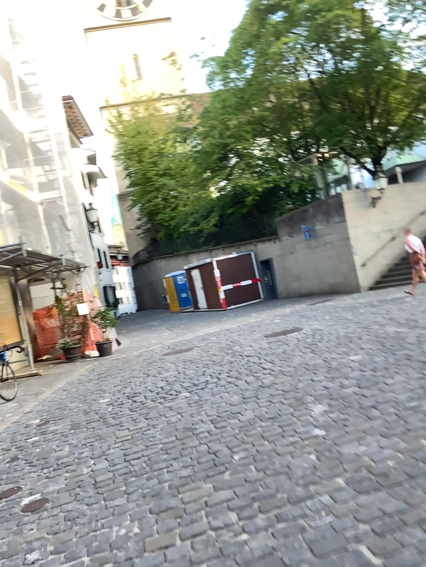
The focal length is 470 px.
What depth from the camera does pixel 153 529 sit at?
2.63 meters

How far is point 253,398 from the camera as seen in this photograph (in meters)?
4.74

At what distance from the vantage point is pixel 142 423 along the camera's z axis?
15.4 ft

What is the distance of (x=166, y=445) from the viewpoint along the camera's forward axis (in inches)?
154

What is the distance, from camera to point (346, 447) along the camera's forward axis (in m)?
3.12

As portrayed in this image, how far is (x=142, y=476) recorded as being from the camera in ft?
11.1

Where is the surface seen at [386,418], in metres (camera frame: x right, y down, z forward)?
(1.28, 1.04, 3.47)

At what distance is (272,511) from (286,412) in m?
1.65

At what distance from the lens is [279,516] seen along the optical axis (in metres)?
2.45

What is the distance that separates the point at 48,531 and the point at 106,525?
382mm

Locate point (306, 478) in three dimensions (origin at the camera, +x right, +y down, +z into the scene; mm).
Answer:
(561, 1199, 2801)

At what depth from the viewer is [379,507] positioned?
234 cm

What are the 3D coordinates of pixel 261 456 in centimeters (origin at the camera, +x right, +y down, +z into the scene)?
(35, 125, 327)

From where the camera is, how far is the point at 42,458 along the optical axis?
4273 millimetres
